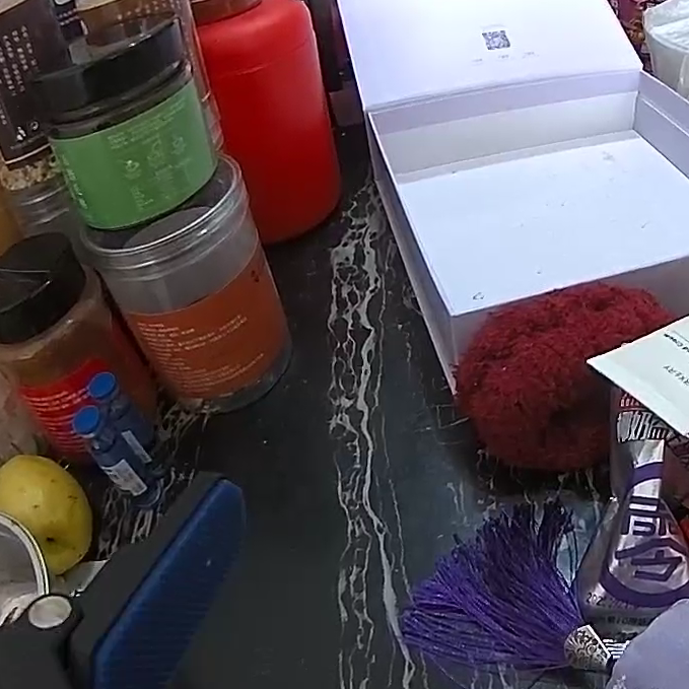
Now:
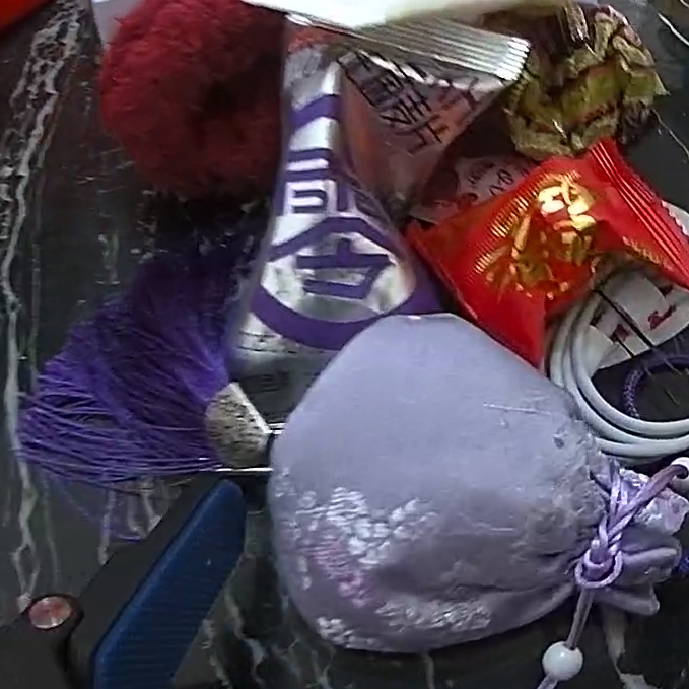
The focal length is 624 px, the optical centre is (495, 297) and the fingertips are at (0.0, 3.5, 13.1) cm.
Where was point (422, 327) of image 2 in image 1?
out of view
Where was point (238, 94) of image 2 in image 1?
[573, 411]
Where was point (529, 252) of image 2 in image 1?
out of view
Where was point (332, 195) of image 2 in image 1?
[657, 526]
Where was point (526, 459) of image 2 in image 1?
out of view
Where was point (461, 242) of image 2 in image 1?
out of view
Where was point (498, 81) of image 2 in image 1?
out of view
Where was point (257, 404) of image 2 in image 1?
[601, 638]
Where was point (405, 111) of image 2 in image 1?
out of view
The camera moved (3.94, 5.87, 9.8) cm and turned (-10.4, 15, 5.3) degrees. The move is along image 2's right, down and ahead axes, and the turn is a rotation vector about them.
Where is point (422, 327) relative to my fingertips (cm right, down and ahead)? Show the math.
Match in image 1: out of view, so can't triangulate
Depth by eye ≈ 11.3 cm
Right of the camera = (x − centre x) × depth ÷ focal length = (422 − 495) × 11.3 ÷ 624 = -1.3 cm
Down from the camera = (y − centre y) × depth ÷ focal length = (327 − 297) × 11.3 ÷ 624 = 0.5 cm
Offset = (right, down, depth) − fingertips = (-1.3, 0.5, 11.3) − (0.0, 3.5, 13.1) = (-1.3, -3.0, -1.8) cm
Between the fingers? no
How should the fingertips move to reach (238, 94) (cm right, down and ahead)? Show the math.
Match in image 1: (573, 411)
Lens distortion: too large to triangulate
Depth by eye ≈ 15.8 cm
Right of the camera ≈ -7.2 cm
Down from the camera ≈ -5.7 cm
Offset = (right, down, depth) − fingertips = (-7.2, -5.7, 15.8) − (0.0, 3.5, 13.1) = (-7.2, -9.2, 2.7) cm
Between the fingers? no
